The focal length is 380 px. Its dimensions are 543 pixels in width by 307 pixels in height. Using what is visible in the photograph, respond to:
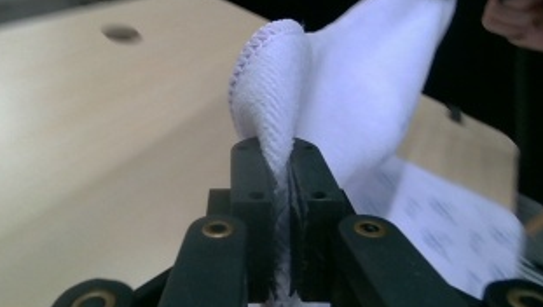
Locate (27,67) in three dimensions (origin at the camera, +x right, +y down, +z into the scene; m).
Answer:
(-0.270, -0.095, 0.392)

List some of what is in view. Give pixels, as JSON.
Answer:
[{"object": "stitched hem", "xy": [243, 60]}]

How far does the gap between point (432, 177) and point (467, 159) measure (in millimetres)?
83

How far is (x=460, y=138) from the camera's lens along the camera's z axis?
0.528m

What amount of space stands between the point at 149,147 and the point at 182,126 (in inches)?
1.94

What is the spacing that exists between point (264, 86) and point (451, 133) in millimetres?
470

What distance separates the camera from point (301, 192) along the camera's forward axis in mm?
84

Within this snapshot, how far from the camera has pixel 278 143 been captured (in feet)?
0.357

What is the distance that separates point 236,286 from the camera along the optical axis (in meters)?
0.058

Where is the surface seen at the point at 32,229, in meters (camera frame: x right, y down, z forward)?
(-0.173, 0.055, 0.259)

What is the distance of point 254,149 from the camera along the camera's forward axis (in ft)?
0.369

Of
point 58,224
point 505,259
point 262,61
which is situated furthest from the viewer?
point 505,259

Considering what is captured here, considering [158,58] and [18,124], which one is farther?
[158,58]

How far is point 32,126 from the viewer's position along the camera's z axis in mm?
331

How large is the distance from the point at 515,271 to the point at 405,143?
0.173 meters

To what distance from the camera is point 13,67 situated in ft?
1.264

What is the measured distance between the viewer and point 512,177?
1.614 feet

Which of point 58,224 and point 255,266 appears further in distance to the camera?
point 58,224
